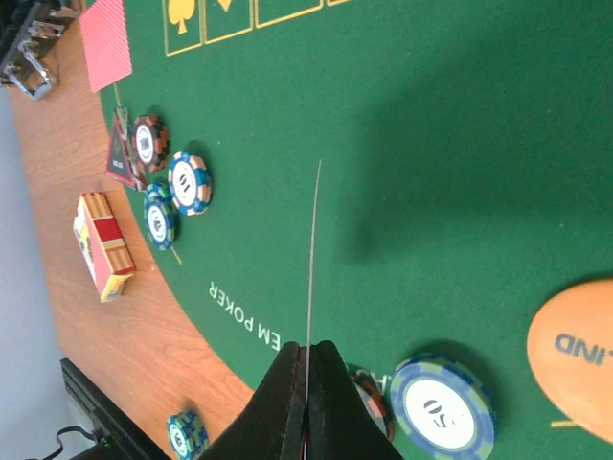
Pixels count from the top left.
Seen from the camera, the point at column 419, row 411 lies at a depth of 0.143 m.
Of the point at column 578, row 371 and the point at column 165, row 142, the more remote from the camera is the point at column 165, row 142.
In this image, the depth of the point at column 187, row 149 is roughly 0.243 m.
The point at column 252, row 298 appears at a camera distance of 0.223 m.
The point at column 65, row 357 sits 0.712 m from the camera.
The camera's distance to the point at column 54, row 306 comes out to 0.635 m.
